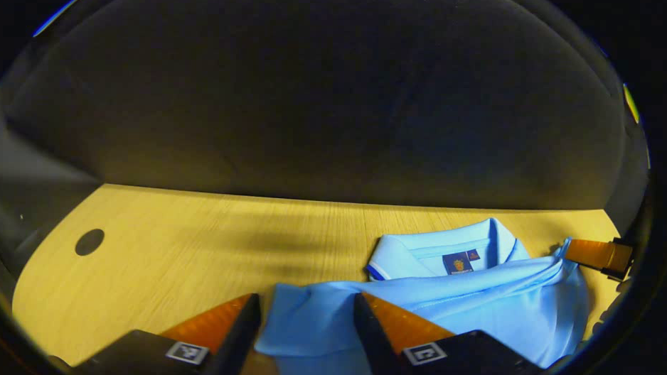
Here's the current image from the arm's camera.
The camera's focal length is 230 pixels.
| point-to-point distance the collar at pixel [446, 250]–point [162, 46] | 31.8 centimeters |
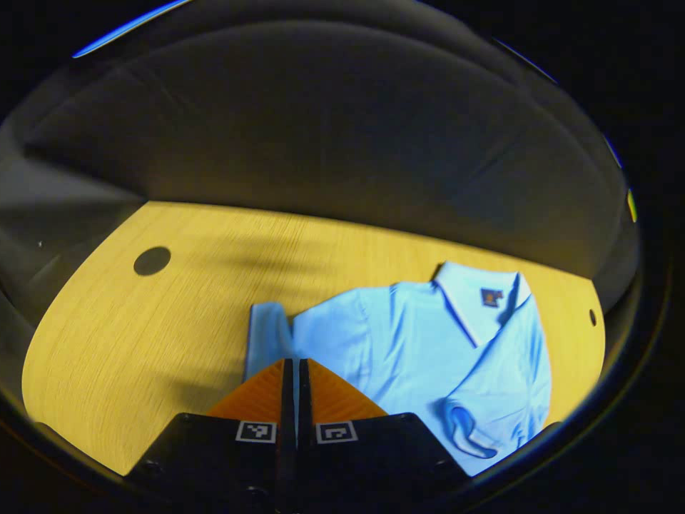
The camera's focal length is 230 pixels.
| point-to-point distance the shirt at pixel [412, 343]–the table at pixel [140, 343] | 26.7 centimeters |
